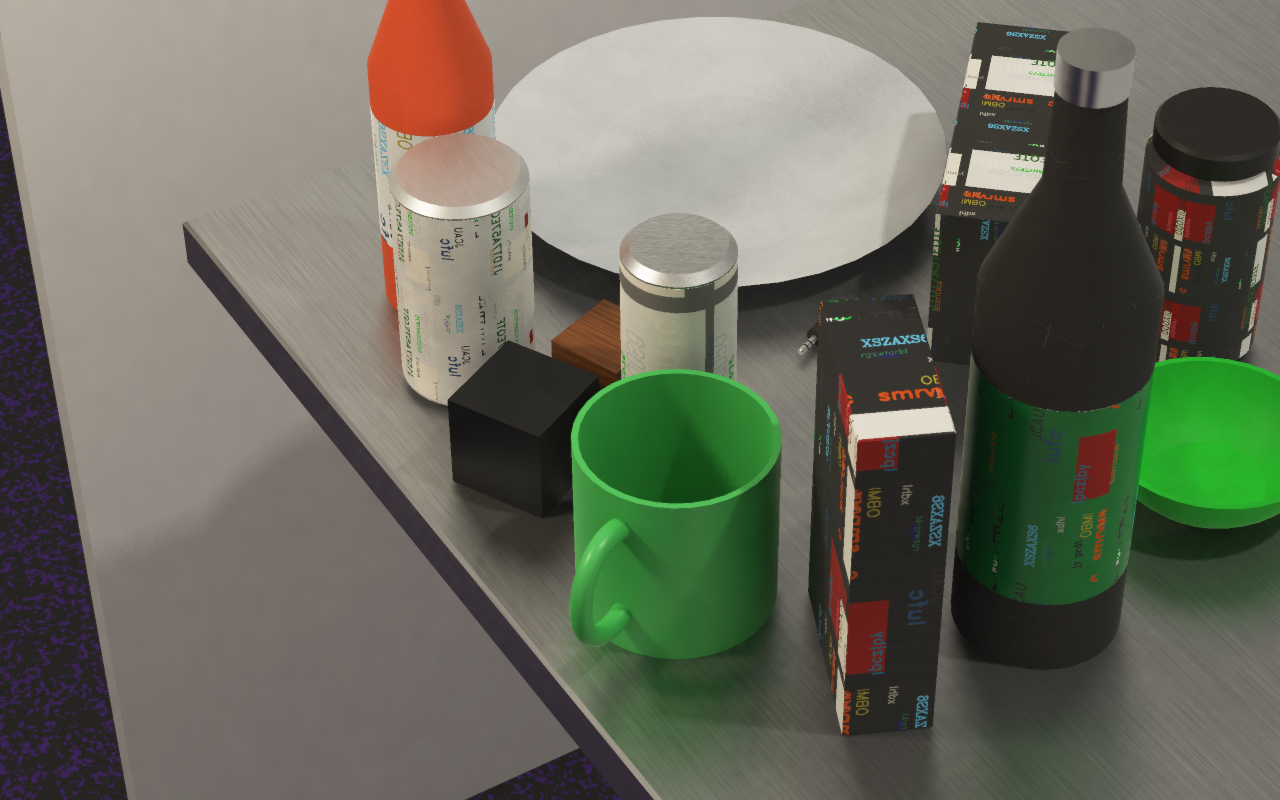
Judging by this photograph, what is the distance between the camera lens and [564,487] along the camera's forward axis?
139.5 cm

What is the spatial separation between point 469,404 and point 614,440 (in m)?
0.077

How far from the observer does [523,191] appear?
1382 mm

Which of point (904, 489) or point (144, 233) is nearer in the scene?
point (904, 489)

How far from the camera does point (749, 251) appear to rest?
60.20 inches

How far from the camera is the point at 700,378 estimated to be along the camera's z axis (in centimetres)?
132.4

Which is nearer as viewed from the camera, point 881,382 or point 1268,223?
point 881,382

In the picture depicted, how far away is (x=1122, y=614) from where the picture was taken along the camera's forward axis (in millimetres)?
1335

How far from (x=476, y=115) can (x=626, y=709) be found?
1.017ft

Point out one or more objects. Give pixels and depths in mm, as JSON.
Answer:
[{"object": "plate", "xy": [725, 142], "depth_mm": 1605}, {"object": "bottle", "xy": [1059, 386], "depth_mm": 1203}]

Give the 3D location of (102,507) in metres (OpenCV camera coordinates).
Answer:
(-0.354, 0.071, 1.962)

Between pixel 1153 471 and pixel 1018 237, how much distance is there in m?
0.248

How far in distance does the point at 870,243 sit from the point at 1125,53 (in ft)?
1.250

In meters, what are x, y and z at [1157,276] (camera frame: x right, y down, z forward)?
(0.210, -0.050, 1.207)

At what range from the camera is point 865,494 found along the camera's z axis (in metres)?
1.189

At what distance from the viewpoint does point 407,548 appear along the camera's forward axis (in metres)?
2.143

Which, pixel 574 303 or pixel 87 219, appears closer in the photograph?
pixel 574 303

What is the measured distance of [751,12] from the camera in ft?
6.636
